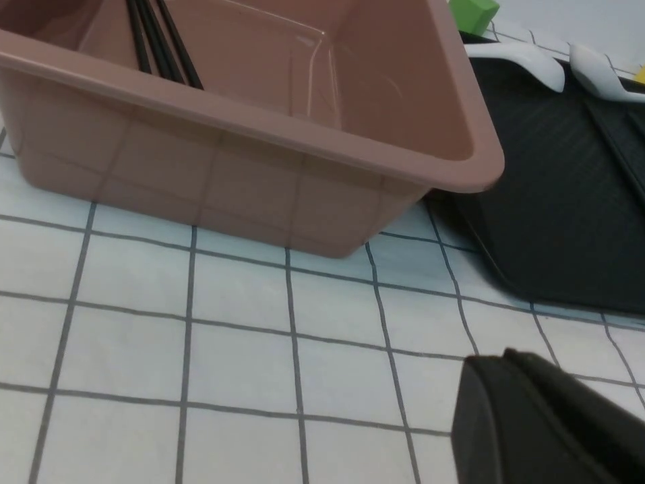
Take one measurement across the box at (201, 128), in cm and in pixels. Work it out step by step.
Physical span: about 20.6 cm
Endpoints: (5, 128), (494, 128)
Apparent span = 494 - 5 = 489 px
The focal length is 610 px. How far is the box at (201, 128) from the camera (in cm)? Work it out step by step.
Depth = focal length * physical span / apparent span = 610 * 20.6 / 489 = 25.7 cm
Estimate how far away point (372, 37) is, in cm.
39.9
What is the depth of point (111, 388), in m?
0.225
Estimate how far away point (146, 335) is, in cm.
24.5
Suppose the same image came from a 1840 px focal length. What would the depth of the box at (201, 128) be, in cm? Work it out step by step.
Depth = focal length * physical span / apparent span = 1840 * 20.6 / 489 = 77.5 cm
